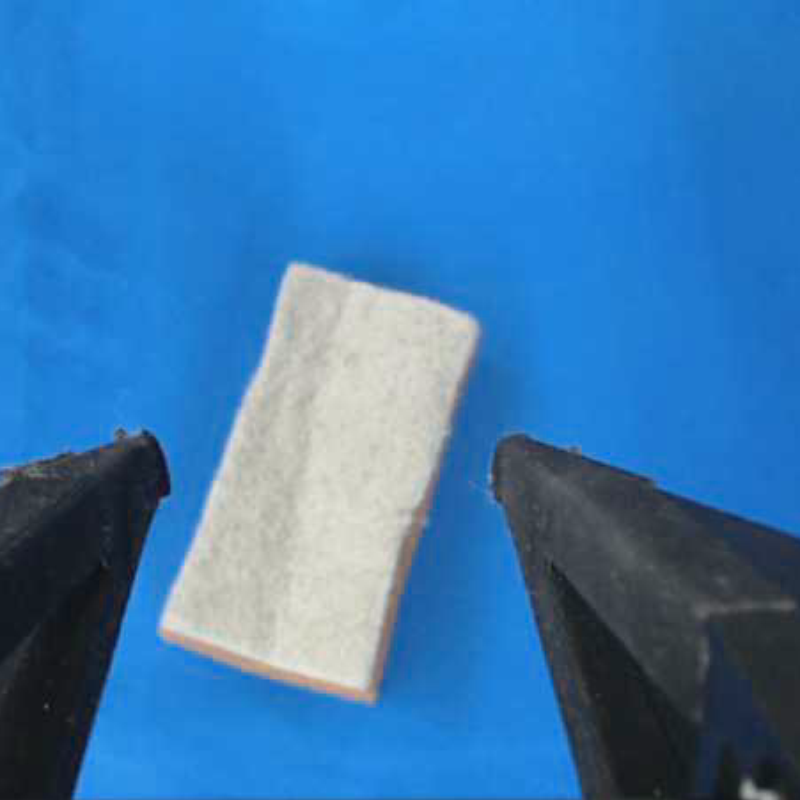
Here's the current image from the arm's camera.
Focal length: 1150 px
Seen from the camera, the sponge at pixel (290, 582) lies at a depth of 29.4 centimeters.
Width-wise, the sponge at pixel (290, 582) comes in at 5.6 centimeters.
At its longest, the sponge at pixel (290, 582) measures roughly 10.9 centimeters.
